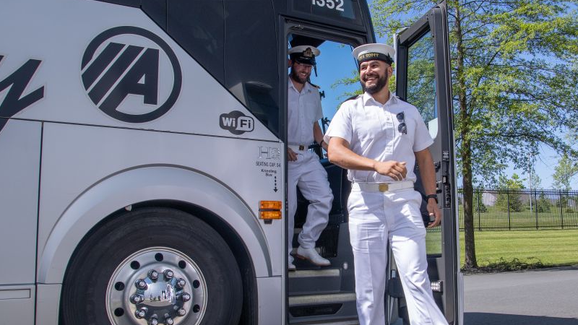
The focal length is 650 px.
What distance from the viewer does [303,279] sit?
5.25 meters

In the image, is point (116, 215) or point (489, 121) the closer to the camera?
point (116, 215)

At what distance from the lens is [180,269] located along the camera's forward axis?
14.2ft

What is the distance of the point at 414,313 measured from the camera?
158 inches

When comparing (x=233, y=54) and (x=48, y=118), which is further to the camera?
(x=233, y=54)

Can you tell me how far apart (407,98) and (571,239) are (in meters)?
21.4

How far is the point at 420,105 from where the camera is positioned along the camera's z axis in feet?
18.8

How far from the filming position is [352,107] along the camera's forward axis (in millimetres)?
4433

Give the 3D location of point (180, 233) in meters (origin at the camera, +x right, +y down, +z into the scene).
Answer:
(-0.71, 0.47, 4.36)

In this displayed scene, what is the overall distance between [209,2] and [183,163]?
1.17m

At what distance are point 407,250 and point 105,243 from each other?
189cm

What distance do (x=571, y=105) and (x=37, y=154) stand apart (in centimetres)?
1229

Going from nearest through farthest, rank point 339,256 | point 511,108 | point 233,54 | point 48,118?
point 48,118 → point 233,54 → point 339,256 → point 511,108

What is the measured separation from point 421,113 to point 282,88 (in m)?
1.47

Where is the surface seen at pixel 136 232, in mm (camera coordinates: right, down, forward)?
(-967, 444, 4237)

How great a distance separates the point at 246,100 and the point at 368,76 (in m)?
0.91

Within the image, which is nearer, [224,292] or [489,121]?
[224,292]

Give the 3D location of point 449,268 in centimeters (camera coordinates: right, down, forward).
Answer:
(112, 74, 449)

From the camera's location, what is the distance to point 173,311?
13.9 ft

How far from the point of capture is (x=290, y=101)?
6126mm

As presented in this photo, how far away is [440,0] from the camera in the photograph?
1319 cm

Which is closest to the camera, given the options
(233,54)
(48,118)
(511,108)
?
(48,118)

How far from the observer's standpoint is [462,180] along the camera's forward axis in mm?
13514
